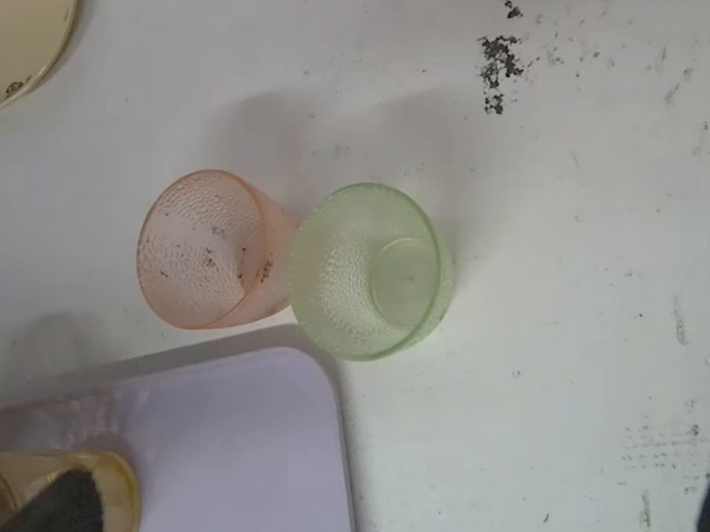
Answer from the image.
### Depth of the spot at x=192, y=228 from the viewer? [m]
0.344 m.

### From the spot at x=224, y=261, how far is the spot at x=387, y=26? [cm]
16.8 cm.

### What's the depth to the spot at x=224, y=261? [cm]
36.2 cm.

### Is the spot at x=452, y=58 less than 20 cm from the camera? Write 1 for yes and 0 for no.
0

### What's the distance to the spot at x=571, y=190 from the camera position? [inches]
12.8 in.

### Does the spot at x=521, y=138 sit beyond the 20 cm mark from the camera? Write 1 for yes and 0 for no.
1

